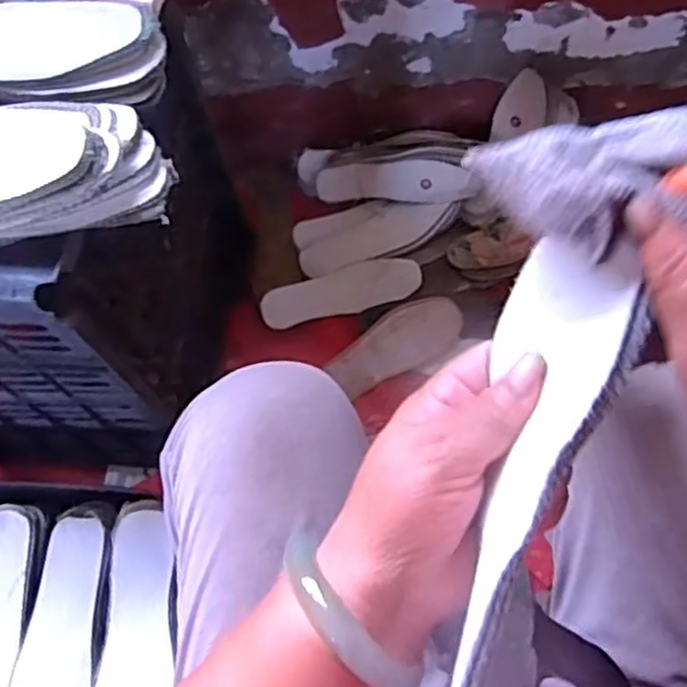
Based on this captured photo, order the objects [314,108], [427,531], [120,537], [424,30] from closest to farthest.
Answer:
1. [427,531]
2. [120,537]
3. [424,30]
4. [314,108]

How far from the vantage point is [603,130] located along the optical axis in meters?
0.273

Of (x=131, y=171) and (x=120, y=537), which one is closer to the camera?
(x=131, y=171)

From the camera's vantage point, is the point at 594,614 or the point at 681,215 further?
the point at 594,614

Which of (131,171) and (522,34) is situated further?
(522,34)

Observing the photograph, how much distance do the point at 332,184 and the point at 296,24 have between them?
22.7 centimetres

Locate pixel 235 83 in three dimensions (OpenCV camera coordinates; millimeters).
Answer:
(-140, -339, 929)

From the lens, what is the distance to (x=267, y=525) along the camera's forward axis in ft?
1.447

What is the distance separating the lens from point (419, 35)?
0.847m

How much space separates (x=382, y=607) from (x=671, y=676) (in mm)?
224

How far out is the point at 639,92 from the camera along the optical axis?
943 millimetres

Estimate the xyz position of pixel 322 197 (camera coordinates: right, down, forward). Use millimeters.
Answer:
(-28, -202, 990)

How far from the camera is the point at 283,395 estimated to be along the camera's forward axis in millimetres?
469

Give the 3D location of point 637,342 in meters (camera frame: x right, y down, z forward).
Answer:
(0.102, -0.001, 0.249)

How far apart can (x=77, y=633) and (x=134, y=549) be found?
0.083m

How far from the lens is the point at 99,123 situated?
1.643 ft

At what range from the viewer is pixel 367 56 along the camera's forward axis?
2.860ft

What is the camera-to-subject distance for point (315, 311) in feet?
3.109

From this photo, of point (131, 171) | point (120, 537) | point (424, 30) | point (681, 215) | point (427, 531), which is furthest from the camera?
point (424, 30)

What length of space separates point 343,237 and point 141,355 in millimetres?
385

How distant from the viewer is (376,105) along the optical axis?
37.78 inches

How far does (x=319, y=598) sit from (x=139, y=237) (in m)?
0.458

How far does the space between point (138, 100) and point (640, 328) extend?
41.7cm
